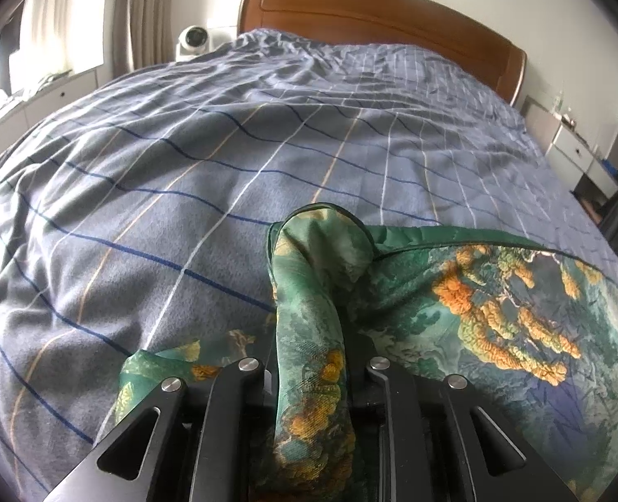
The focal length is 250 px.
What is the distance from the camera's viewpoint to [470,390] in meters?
0.061

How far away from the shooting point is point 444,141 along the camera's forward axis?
31.7 cm

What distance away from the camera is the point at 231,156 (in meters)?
0.169

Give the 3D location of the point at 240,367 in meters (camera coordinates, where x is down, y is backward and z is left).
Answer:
(0.039, -0.077, 0.023)

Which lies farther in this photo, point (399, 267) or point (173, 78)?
point (173, 78)

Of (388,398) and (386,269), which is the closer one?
(388,398)

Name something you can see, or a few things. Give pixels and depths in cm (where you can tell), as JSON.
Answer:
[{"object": "large green garment", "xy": [497, 308], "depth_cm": 11.2}, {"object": "blue-grey checked duvet", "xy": [229, 143], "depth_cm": 17.1}, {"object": "wooden headboard", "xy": [374, 16]}]

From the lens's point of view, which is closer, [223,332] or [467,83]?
[223,332]

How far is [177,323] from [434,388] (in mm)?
99

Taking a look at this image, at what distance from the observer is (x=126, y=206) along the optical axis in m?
0.122

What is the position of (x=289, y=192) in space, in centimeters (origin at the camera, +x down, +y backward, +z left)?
(-3.8, -16.2, 1.3)

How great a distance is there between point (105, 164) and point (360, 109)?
0.279 meters

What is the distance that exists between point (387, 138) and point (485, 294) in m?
0.206

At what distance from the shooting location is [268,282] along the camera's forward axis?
118mm

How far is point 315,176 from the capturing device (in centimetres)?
18.1

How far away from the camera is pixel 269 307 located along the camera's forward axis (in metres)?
0.112

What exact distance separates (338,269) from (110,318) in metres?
0.108

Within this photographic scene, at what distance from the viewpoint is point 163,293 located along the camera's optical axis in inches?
3.82
